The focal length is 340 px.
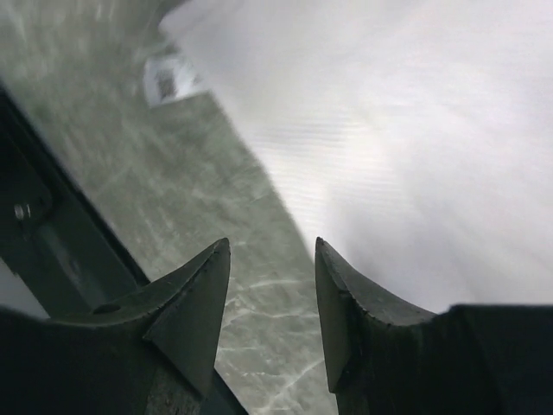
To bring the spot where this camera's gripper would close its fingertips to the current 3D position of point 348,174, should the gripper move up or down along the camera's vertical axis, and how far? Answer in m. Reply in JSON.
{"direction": "up", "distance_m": 0.040}

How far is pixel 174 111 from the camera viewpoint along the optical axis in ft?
0.858

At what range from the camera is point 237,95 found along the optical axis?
0.244 metres

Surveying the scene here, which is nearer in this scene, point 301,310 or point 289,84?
point 289,84

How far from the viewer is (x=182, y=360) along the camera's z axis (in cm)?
8.3

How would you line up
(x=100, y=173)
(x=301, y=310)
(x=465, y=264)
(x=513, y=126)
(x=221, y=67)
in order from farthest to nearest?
1. (x=100, y=173)
2. (x=301, y=310)
3. (x=221, y=67)
4. (x=465, y=264)
5. (x=513, y=126)

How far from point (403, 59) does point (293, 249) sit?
14.8 cm

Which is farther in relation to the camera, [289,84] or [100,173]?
[100,173]

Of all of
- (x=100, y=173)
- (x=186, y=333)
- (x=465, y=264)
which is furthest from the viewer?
(x=100, y=173)

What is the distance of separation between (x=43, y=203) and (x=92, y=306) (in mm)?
107

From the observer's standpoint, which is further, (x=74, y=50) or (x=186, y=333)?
(x=74, y=50)

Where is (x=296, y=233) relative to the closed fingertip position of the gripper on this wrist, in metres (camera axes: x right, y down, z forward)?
(0.015, 0.002, 0.103)

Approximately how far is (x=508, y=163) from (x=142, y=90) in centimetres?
26.3

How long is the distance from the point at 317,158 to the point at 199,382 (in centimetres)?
16.8

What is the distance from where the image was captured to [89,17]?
0.877 ft

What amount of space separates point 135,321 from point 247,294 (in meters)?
0.220

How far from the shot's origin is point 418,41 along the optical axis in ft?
0.666

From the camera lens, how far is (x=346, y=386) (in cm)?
7.6

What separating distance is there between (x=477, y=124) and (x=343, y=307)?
177 mm

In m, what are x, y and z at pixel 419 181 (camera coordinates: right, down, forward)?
(0.088, -0.016, 0.219)

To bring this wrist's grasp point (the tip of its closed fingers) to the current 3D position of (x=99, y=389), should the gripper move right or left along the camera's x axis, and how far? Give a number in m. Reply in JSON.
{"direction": "left", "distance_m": 0.023}

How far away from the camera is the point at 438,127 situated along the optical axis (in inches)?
8.24

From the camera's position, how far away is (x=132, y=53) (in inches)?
10.32

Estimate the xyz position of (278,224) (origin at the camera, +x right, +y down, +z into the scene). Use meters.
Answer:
(-0.003, 0.014, 0.255)

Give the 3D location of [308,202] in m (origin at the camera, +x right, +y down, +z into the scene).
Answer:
(0.018, -0.002, 0.244)

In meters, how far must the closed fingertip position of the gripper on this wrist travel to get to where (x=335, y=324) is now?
0.065

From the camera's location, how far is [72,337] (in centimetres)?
4.4
